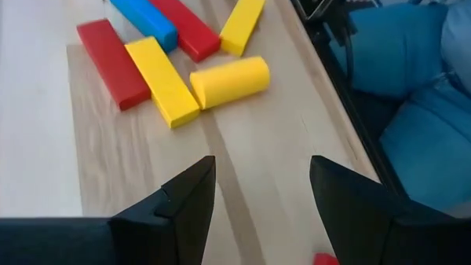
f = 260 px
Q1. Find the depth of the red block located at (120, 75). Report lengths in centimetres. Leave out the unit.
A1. 18.8

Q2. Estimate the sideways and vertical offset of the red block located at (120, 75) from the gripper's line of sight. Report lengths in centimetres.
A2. 9.8 left, then 2.7 up

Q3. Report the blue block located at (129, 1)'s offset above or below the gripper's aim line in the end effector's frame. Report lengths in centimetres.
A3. 8.1 up

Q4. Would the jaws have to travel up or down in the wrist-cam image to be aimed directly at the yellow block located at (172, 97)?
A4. up

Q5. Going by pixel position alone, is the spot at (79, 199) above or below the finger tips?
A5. below

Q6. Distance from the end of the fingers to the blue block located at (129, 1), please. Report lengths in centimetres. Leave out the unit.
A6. 18.7

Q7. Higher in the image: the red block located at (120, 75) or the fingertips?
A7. the red block located at (120, 75)

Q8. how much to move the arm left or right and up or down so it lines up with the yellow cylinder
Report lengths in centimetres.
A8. 2.2 left, then 2.0 up

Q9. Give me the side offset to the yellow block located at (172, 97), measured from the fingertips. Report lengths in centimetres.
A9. 6.0 left

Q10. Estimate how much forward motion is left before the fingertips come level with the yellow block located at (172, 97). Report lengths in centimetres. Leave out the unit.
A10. 9.0

